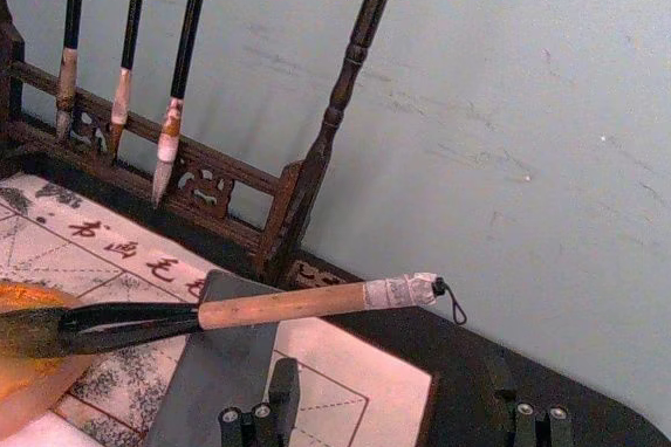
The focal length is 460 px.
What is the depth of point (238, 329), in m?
0.243
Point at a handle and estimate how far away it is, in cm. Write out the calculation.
Pixel: (404, 290)
Opposite edges: (198, 314), (432, 287)
Size in pixels = √((432 - 198)² + (314 - 287)²) = 236 px
Physical size ≈ 11.2 cm
Distance from the camera = focal length × physical size / size in pixels = 460 × 11.2 / 236 = 21.8 cm
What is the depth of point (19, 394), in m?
0.221
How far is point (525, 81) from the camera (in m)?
0.360
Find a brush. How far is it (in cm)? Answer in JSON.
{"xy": [170, 129], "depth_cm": 30.5}
